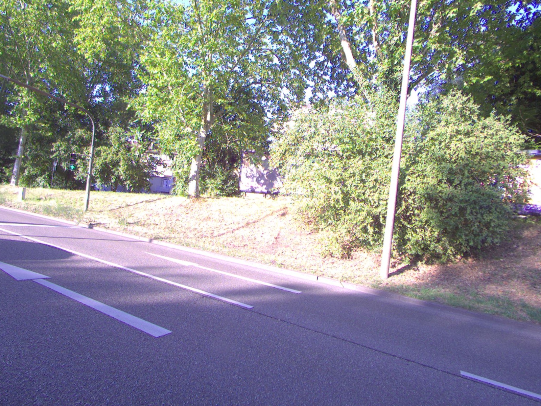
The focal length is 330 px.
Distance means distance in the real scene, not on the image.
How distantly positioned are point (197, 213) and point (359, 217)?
9221mm

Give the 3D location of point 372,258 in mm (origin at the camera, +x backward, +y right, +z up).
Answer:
(-10781, 3221, -1721)

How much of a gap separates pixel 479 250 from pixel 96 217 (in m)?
16.1

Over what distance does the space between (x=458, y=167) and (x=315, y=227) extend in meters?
5.67

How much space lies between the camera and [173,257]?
929 cm

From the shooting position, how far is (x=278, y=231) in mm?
14069

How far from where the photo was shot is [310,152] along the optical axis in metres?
12.6

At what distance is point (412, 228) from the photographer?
1021 centimetres

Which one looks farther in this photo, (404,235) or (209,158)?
(209,158)

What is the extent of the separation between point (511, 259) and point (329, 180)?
6109 mm

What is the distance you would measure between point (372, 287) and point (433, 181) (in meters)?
3.49

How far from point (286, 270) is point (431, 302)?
358 cm

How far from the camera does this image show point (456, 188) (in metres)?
11.0

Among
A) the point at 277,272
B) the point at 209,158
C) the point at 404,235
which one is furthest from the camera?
the point at 209,158

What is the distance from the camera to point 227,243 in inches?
502

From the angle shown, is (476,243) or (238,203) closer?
(476,243)

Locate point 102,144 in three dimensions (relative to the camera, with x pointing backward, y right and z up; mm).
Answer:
(-30626, -15733, 5297)

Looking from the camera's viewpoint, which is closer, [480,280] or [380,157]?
[480,280]

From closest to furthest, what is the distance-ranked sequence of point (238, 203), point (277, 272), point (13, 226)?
1. point (277, 272)
2. point (13, 226)
3. point (238, 203)

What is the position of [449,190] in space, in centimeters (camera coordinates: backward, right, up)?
(-952, 491, 33)

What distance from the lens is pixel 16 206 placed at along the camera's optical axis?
17.5 m

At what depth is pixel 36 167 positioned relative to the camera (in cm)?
3317

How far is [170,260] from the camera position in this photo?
879 cm
